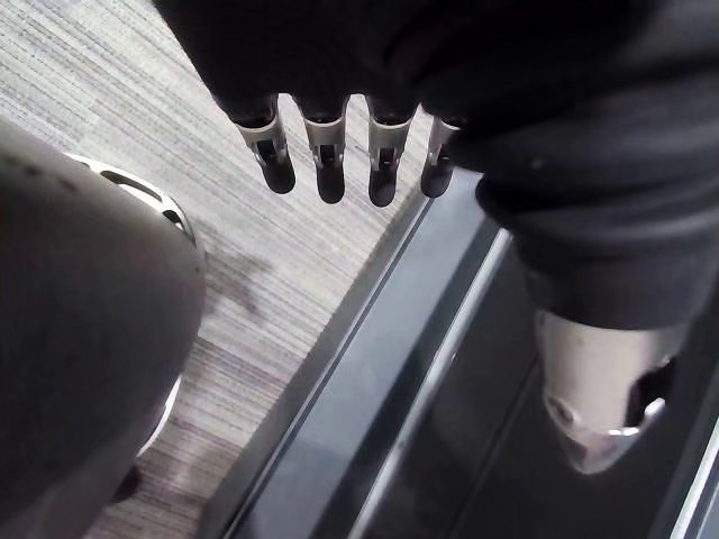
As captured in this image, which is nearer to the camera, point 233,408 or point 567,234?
point 567,234

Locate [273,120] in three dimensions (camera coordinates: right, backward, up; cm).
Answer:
(-3.4, -12.1, 5.6)

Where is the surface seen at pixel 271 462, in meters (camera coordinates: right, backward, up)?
(-0.132, -0.457, -0.244)

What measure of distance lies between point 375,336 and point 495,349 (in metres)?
0.220

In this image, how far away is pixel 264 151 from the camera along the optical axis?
5.55 inches

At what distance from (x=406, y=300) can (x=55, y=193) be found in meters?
0.422

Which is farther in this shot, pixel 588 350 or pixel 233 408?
pixel 233 408

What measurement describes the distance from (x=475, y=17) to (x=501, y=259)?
0.561 m

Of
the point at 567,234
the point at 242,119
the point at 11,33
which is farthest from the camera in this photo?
the point at 11,33

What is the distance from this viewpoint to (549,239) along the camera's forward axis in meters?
0.065

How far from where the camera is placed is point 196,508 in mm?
538

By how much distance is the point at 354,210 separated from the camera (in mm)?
635

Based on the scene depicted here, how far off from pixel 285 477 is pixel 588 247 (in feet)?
1.662

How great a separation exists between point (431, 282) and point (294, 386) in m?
0.274

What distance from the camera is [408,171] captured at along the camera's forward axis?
0.670 m

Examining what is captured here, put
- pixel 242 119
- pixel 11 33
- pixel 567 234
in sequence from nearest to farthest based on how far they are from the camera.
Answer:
pixel 567 234 < pixel 242 119 < pixel 11 33

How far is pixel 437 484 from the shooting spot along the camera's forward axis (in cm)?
54.5

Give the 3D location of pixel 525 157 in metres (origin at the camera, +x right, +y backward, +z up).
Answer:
(0.026, -0.057, 0.020)

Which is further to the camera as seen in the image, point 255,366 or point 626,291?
point 255,366

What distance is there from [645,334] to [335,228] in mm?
575

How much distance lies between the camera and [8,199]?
121 mm

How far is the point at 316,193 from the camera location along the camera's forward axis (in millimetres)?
609

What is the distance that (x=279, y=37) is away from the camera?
69 mm
